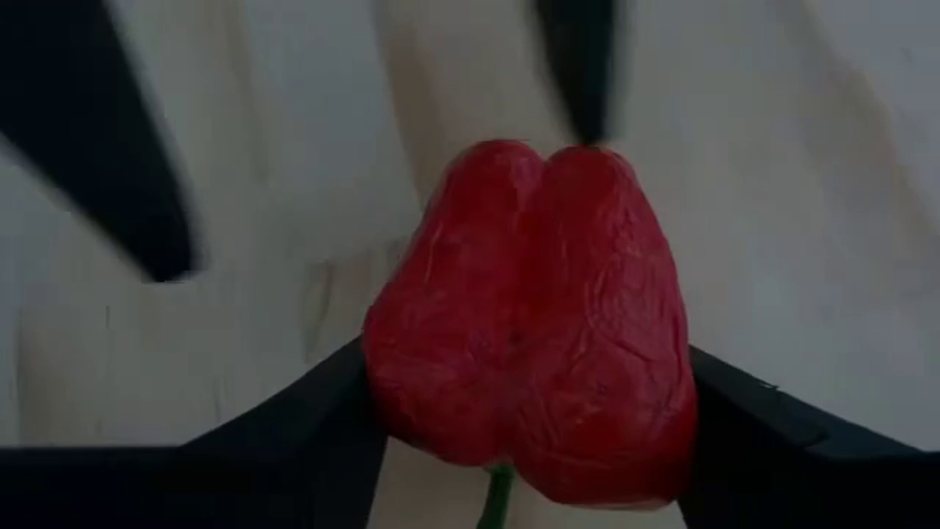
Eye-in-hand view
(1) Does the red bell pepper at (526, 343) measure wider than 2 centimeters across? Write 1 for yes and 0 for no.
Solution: 1
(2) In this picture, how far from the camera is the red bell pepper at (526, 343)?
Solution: 7.6 centimeters
